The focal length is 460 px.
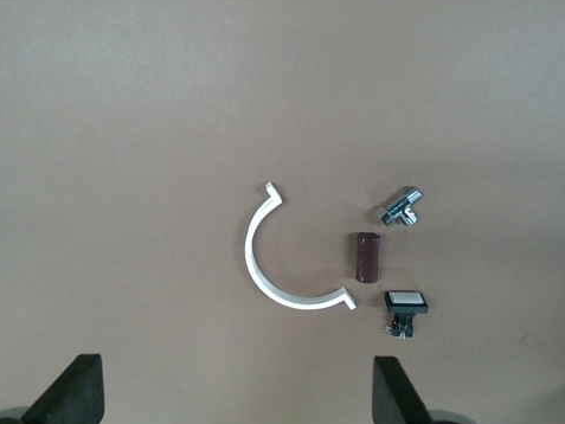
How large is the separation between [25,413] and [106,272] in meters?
0.546

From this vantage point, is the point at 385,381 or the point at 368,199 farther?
the point at 368,199

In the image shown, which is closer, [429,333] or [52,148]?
[52,148]

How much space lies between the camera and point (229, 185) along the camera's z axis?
23.47 inches

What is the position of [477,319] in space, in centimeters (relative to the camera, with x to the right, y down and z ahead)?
(26.7, 14.7, 63.7)

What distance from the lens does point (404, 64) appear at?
557 millimetres

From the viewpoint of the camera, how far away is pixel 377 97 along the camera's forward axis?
567 mm

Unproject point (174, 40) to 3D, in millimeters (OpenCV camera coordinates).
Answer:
(-132, -209, 553)

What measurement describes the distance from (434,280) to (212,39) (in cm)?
42.3

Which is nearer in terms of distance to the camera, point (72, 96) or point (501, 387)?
point (72, 96)

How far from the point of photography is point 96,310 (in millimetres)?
642

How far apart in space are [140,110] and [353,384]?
47.9 cm

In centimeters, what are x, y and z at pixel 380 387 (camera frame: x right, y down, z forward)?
(3.1, 5.5, 14.5)

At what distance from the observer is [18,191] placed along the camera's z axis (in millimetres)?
601

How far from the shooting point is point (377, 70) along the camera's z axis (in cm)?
55.9

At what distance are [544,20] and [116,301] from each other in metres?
0.651

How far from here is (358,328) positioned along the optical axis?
0.643 meters

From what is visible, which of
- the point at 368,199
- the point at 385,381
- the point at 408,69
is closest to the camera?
the point at 385,381

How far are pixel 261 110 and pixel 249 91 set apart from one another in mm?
27

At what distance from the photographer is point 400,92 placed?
56.5cm

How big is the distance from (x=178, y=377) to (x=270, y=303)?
0.180 meters

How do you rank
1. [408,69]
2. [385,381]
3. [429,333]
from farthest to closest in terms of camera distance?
[429,333] > [408,69] > [385,381]

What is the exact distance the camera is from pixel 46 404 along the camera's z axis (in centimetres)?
11.7
